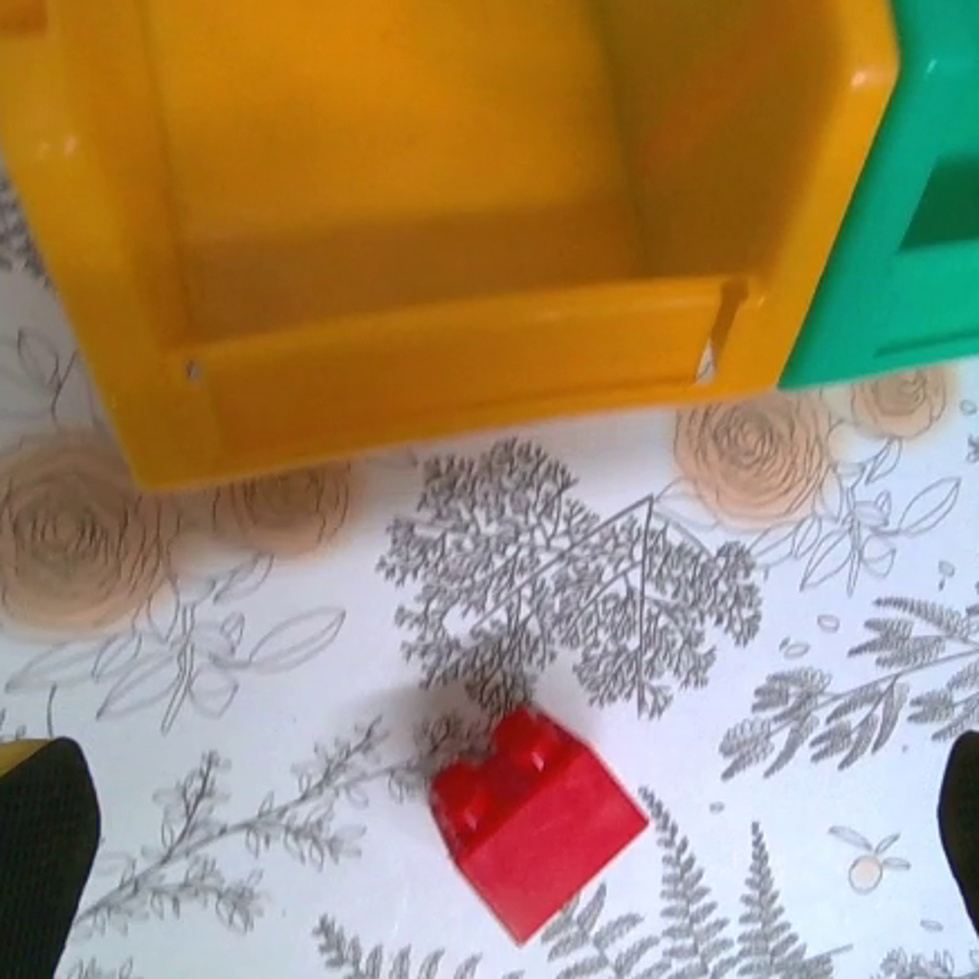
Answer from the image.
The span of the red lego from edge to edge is 3.2 centimeters.
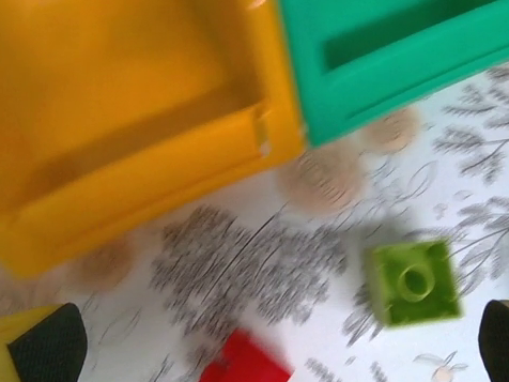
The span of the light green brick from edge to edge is 3.6 centimeters.
